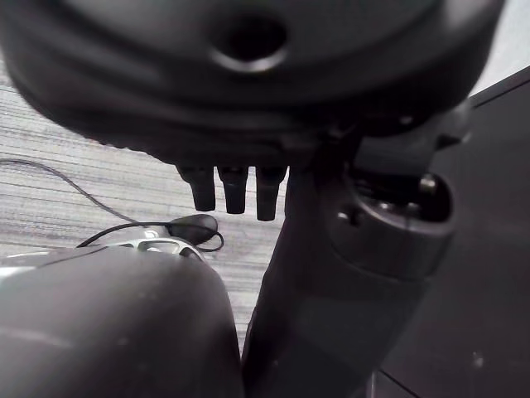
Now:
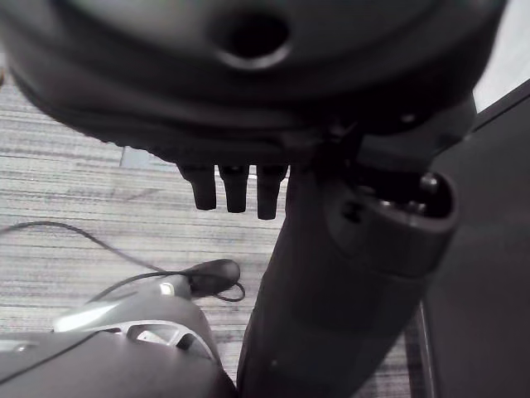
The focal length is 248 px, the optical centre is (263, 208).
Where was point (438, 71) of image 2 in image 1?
on the gripper
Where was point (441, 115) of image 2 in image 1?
on the gripper
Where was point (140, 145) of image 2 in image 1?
on the gripper
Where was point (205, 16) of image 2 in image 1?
on the gripper
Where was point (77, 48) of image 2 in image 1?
on the gripper
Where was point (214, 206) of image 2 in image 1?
on the gripper
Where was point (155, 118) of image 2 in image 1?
on the gripper
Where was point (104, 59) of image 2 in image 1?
on the gripper
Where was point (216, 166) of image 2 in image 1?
on the gripper
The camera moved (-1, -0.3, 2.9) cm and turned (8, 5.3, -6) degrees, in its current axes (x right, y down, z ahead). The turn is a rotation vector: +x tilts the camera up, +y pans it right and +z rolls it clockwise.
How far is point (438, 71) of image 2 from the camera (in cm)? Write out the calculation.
Same point in image 1: it moves with the camera, so can't triangulate
Estimated depth ≈ 4.8 cm
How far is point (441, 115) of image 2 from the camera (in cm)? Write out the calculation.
Same point in image 1: it moves with the camera, so can't triangulate
Estimated depth ≈ 5.6 cm
